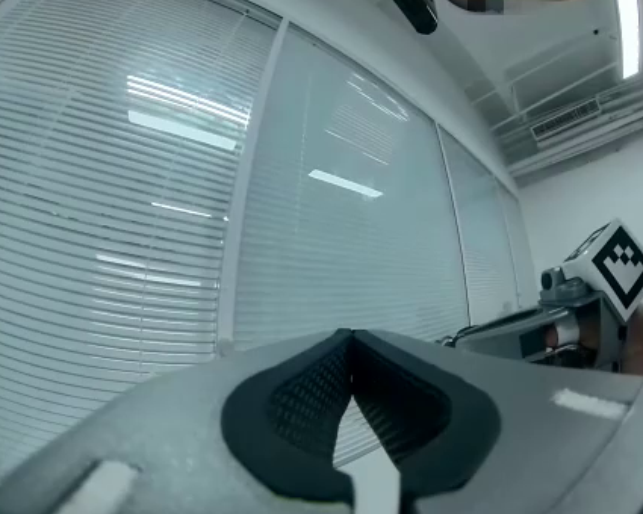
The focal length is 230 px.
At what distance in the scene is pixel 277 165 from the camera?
610 mm

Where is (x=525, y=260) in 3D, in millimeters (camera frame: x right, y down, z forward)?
(2176, 113, 1920)

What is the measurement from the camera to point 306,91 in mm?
711

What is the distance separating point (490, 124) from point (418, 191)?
2.65m

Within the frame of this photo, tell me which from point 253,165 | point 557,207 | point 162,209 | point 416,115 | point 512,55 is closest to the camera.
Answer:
point 162,209

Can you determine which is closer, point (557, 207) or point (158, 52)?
point (158, 52)

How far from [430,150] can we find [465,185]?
406mm

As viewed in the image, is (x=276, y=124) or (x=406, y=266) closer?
(x=276, y=124)

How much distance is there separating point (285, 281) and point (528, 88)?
130.36 inches

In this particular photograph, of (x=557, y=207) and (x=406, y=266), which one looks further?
(x=557, y=207)

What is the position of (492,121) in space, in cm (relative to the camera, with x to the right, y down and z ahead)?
(228.3, -176.7, 222.0)

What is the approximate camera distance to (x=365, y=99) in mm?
888

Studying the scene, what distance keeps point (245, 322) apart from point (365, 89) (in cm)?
109.4

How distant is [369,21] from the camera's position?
42.98 inches

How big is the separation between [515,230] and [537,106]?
1.73 metres

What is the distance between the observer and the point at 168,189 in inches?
18.02

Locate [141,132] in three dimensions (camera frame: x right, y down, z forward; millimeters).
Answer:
(-441, -280, 426)

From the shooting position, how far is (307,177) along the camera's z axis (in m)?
0.66

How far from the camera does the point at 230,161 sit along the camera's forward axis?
0.54 meters

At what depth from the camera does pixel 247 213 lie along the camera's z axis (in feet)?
1.80

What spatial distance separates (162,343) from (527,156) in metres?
3.83

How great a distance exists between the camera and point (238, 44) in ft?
1.93

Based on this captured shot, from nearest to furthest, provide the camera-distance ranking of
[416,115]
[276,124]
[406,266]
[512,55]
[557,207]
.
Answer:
[276,124] < [406,266] < [416,115] < [512,55] < [557,207]
